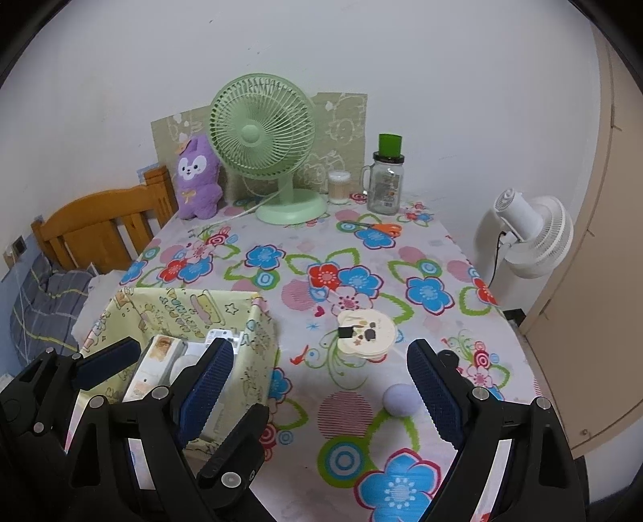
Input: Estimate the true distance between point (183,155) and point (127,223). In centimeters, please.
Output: about 34.9 cm
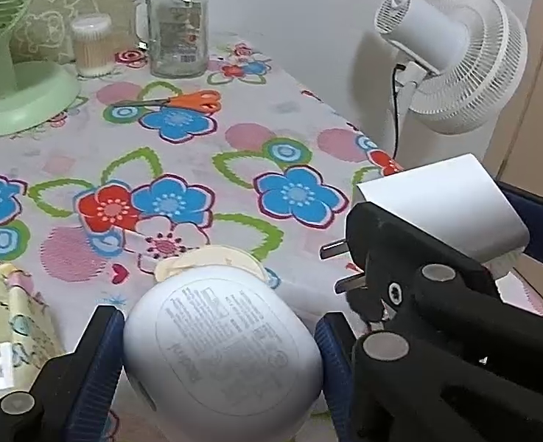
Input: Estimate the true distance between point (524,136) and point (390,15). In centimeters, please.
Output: about 72.7 cm
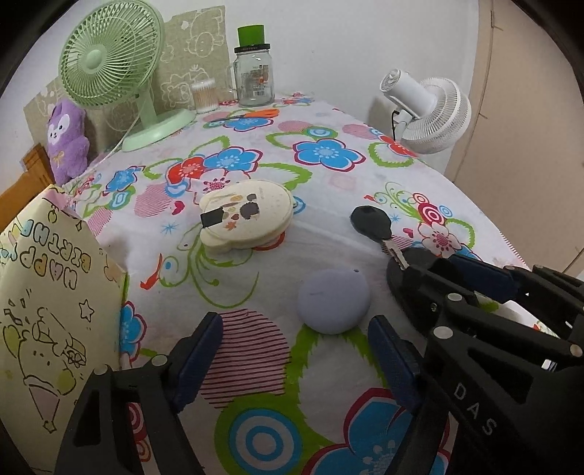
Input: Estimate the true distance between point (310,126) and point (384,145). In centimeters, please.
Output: about 11.2 cm
